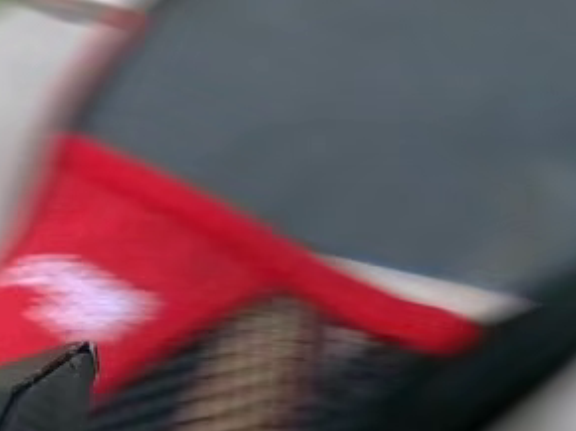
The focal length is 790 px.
Query: Compute the depth of the spot at pixel (217, 261) in camera coordinates. In m, please. Round it.
Result: 0.19 metres or so.
Query: what is distance of the spot at pixel (34, 294) to the camera
In m, please. Round it.
Result: It's about 0.19 metres away.
Query: Along the viewing direction, how far away is the spot at pixel (138, 177) (m)? Round it.
Result: Depth: 0.21 metres.
